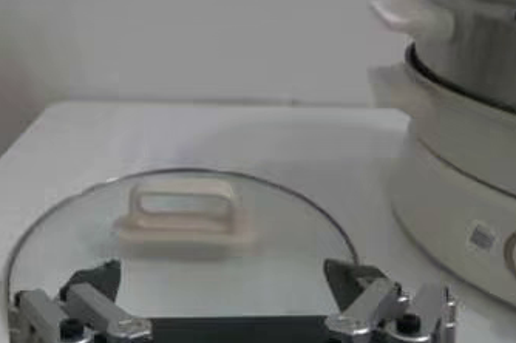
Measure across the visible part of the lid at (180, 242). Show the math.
Actual size ≈ 28.9 cm
Endpoints: (19, 242), (349, 242)
Size in pixels = 349 - 19 = 330 px
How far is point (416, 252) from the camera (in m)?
0.430
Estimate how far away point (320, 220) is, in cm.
47.1
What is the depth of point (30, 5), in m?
0.716
